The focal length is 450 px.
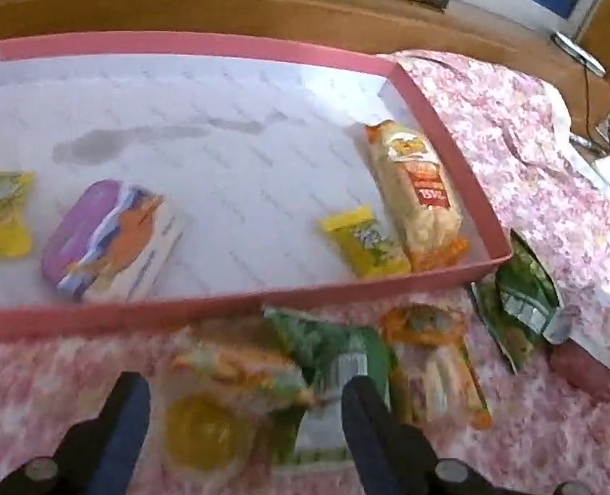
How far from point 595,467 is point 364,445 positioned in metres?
0.208

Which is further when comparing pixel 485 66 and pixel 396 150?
pixel 485 66

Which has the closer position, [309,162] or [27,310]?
[27,310]

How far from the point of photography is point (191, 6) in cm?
25.3

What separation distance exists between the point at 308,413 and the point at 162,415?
54mm

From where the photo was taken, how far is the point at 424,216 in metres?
0.241

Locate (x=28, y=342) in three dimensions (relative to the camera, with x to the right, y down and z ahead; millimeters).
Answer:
(-107, 37, 146)

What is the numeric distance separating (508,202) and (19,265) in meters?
0.333

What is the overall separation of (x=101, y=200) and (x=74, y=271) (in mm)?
37

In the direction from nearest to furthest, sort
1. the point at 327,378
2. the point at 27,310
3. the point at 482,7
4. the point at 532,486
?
the point at 27,310 → the point at 327,378 → the point at 532,486 → the point at 482,7

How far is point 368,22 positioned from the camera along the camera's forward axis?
0.331 metres

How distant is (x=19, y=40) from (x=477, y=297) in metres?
0.305

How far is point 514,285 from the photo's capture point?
23.1 centimetres

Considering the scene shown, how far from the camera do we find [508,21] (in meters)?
0.528

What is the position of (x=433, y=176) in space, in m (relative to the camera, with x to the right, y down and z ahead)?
(0.079, -0.043, 0.259)

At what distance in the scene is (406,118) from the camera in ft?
1.007

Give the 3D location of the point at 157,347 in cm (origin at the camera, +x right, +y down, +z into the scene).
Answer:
(-5.8, 4.0, 16.6)

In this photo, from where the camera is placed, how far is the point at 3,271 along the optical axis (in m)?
0.153

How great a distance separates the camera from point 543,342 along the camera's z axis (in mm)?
244

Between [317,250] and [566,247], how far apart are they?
0.225m

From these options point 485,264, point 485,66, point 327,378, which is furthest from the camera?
point 485,66

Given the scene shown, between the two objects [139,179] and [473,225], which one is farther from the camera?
[473,225]

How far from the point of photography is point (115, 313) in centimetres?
14.9
